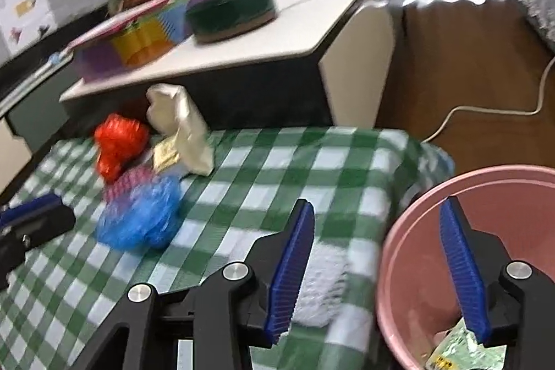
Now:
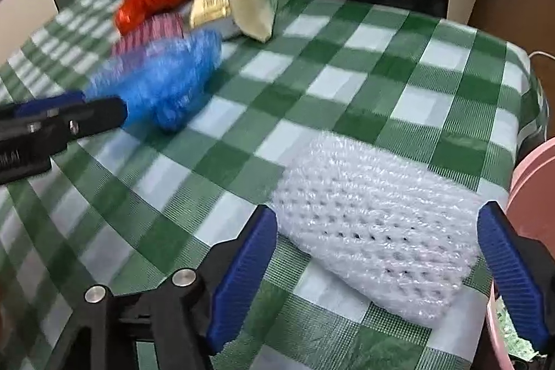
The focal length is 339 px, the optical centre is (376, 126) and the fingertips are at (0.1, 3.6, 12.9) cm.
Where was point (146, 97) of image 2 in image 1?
[139, 228]
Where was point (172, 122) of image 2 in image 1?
[161, 242]
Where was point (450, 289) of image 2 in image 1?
[334, 306]
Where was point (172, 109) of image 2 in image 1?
[158, 234]
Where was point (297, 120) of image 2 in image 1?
[238, 226]
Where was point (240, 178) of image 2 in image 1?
[209, 269]
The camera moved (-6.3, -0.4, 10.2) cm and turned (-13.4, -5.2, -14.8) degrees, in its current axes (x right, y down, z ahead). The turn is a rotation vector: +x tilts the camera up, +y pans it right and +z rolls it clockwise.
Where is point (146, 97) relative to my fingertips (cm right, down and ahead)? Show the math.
Match in image 1: (139, 228)
Lens distortion: too large to triangulate
Estimated depth ≈ 17.2 cm
Right of the camera ≈ -14.1 cm
Down from the camera ≈ -1.8 cm
Offset = (right, down, depth) − fingertips = (-14.1, -1.8, 17.2) − (0.1, 3.6, 12.9) = (-14.2, -5.4, 4.3) cm
Between the fingers? no
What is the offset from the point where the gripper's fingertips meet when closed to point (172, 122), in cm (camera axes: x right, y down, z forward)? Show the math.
Match in image 1: (161, 242)
Lens distortion: too large to triangulate
Estimated depth ≈ 18.9 cm
Right of the camera ≈ -13.0 cm
Down from the camera ≈ -0.2 cm
Offset = (right, down, depth) − fingertips = (-13.0, -0.2, 18.9) − (0.1, 3.6, 12.9) = (-13.1, -3.8, 6.0) cm
Between the fingers? no
